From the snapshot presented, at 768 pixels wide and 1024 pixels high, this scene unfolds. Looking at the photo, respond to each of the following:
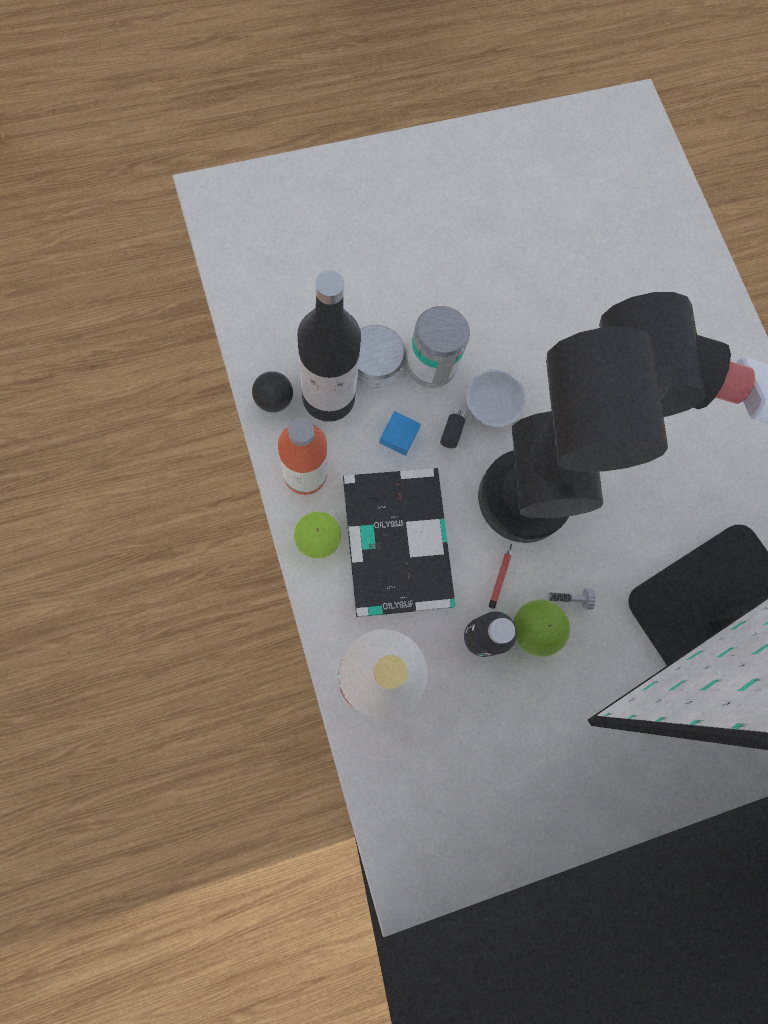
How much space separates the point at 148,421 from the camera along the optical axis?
1.78m

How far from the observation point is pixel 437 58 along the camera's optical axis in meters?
2.11

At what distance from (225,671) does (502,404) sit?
3.150ft

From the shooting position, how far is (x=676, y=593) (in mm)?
1002

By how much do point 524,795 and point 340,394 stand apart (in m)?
0.57

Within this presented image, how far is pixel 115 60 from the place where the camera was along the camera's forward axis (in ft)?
6.65

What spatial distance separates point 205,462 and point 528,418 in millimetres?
1098

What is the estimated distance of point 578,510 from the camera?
2.883ft

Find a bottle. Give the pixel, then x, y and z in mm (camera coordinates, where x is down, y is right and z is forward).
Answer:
(303, 456), at (-67, -97, 870)

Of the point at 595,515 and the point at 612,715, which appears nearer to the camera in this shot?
the point at 612,715

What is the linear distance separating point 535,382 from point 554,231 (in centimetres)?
26.0

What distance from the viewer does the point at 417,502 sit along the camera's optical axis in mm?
1000

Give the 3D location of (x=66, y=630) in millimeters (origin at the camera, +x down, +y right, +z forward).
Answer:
(270, -724, 1653)

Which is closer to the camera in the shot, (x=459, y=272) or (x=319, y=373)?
(x=319, y=373)

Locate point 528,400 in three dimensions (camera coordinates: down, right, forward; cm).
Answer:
(-16.4, 21.2, 106.5)

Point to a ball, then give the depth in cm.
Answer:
(272,391), 97.9 cm

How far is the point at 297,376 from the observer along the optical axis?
1.05 metres

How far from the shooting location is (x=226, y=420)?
1801 millimetres

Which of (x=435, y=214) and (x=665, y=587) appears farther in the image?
(x=435, y=214)
